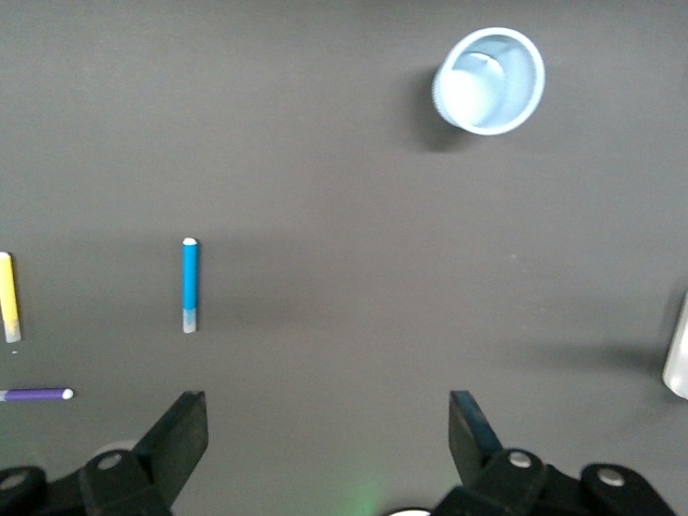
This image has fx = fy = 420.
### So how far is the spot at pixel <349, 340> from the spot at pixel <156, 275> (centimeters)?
Straight line: 27.3 cm.

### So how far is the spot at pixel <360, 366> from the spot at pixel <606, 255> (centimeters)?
Straight line: 34.9 cm.

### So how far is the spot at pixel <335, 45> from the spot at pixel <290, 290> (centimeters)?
Straight line: 29.9 cm.

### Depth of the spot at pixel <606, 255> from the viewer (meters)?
Roughly 0.517 m from the viewpoint.

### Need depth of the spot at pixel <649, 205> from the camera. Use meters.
It's 0.496 m away.

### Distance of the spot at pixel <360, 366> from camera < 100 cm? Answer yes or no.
Yes

